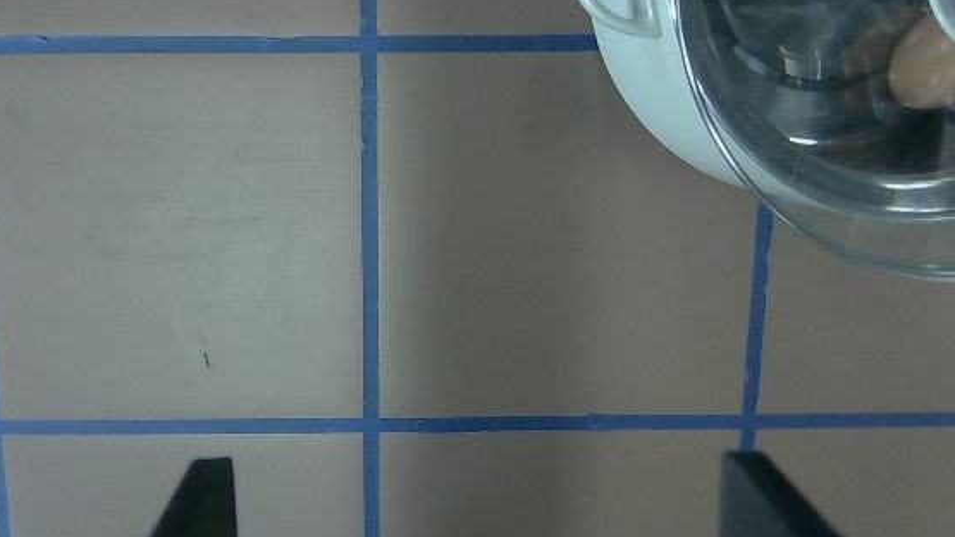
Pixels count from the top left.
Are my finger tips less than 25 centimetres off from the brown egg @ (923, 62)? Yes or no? No.
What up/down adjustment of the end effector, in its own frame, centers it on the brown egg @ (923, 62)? 9.4 centimetres up.
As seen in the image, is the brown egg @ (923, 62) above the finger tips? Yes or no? Yes.
